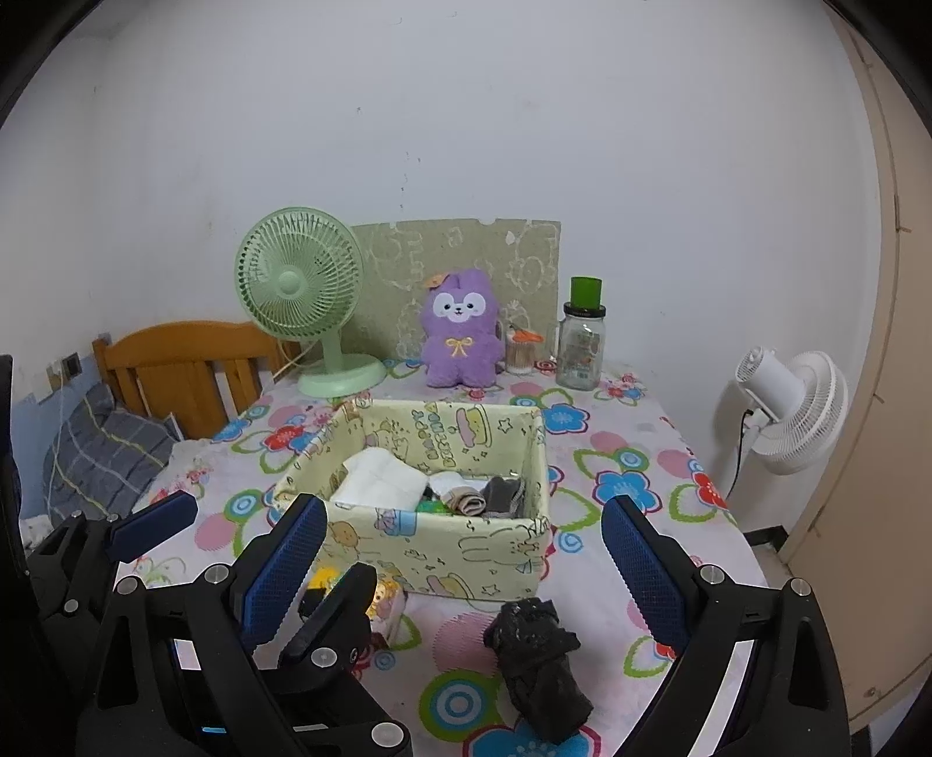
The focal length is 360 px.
**To shove the white fan toward the middle of the image, which side of it do you press on, right or left?**
right

**Would taping a card over the left half of the image leave the white fan mostly uncovered?**
yes

